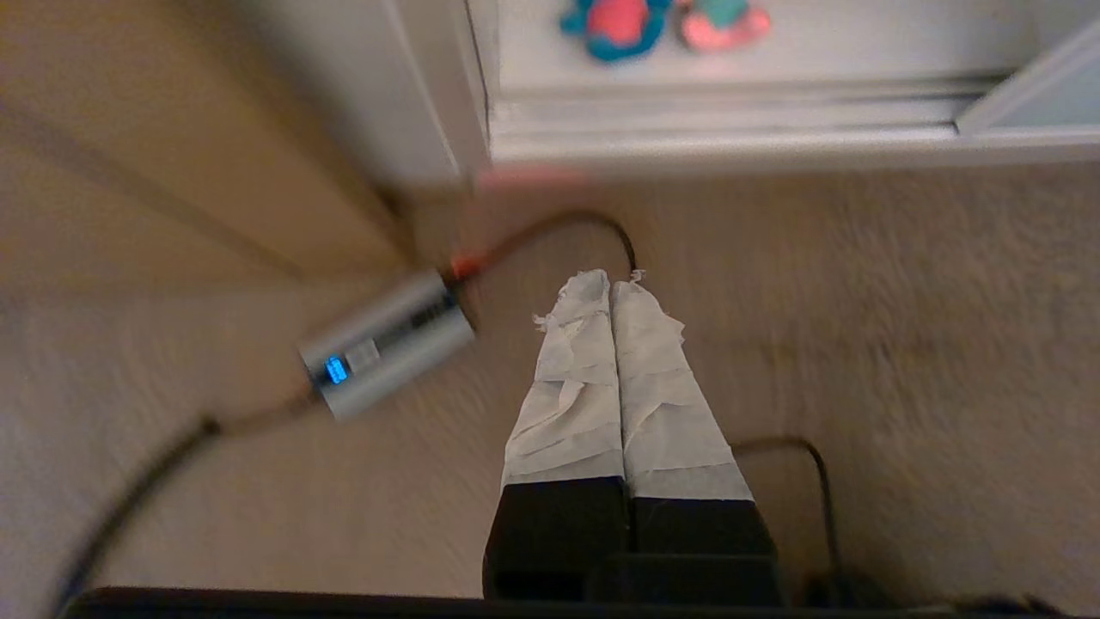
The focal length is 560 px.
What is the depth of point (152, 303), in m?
0.841
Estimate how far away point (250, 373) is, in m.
0.823
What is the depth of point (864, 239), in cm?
85.2
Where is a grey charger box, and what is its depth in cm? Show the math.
Position in the image: (391, 340)
Endpoints: (315, 388), (456, 301)
Size in the image = sqrt((456 - 315)^2 + (388 - 301)^2) = 166 px
Physical size ≈ 22.5 cm
Depth = focal length * physical size / size in the image = 560 * 22.5 / 166 = 75.9 cm
